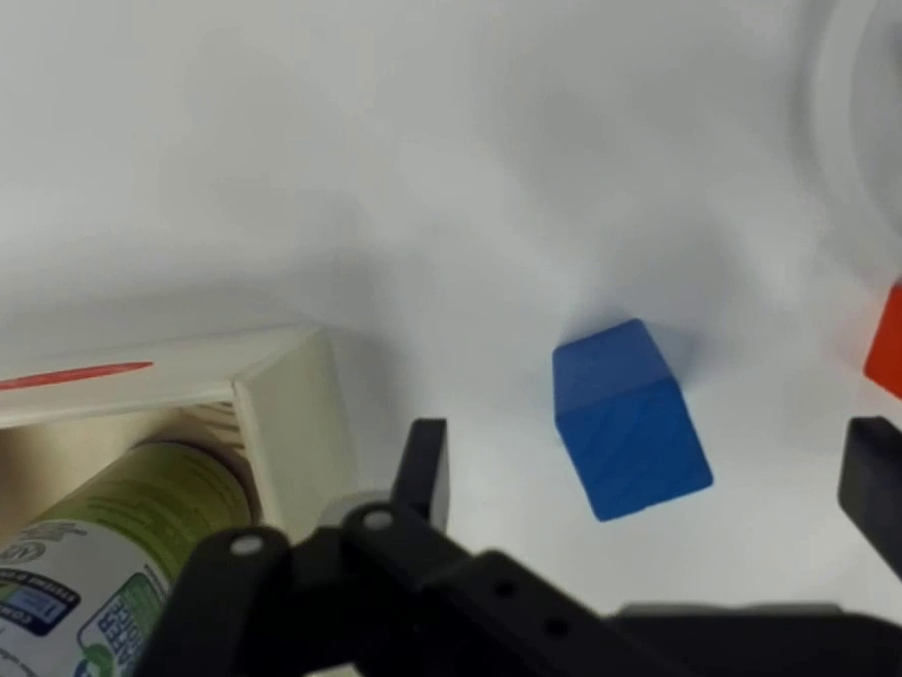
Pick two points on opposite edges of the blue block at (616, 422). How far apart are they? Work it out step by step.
Real size ~ 3.0 cm
Edges: (564, 443), (682, 398)
Size in the image = sqrt((682 - 564)**2 + (443 - 398)**2) = 126 px
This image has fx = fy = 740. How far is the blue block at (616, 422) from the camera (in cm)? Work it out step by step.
Distance from the camera = focal length * real size / size in the image = 740 * 3.0 / 126 = 17.6 cm
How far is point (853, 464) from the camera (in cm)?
15.4
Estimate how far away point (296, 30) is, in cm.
21.2
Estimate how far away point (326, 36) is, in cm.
21.2
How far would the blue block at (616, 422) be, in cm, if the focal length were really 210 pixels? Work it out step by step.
Distance from the camera = focal length * real size / size in the image = 210 * 3.0 / 126 = 5.0 cm
